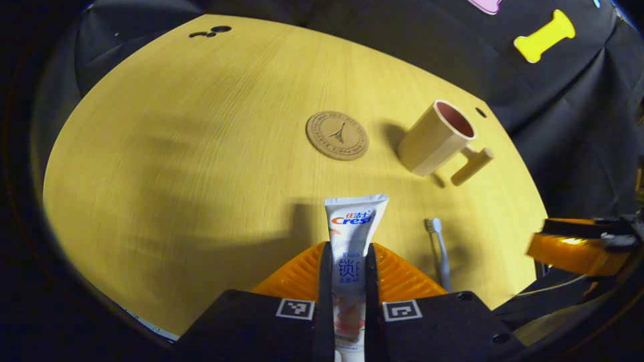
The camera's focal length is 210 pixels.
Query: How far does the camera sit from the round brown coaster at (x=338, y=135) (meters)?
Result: 0.291 m
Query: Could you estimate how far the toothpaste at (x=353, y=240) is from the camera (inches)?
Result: 5.1 in
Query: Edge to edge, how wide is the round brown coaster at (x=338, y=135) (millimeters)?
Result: 92 mm
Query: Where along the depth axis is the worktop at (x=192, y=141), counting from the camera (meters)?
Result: 0.189 m
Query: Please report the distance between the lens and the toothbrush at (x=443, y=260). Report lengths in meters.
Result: 0.217 m
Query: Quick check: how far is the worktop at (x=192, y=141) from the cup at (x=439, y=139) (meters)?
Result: 0.293 m
